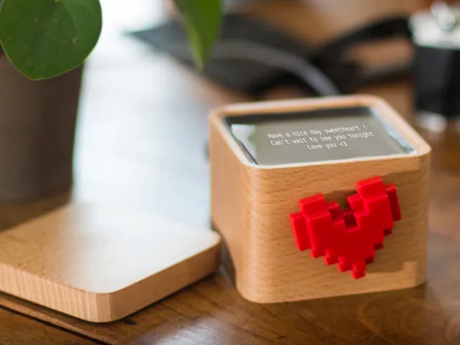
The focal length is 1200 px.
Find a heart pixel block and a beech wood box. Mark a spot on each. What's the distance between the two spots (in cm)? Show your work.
Heart pixel block: at (347, 225), depth ≈ 62.5 cm
Beech wood box: at (281, 193), depth ≈ 61.9 cm
Gap across the image ≈ 3.9 cm
Depth gap = 62.5 − 61.9 = 0.6 cm
Distance = √(gap across the image² + depth gap²) = √(3.9² + 0.6²) = 3.9 cm
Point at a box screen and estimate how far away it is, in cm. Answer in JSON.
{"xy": [316, 136], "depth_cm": 65.8}
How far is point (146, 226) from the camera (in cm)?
68.6
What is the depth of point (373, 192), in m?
0.619
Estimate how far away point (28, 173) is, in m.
0.750
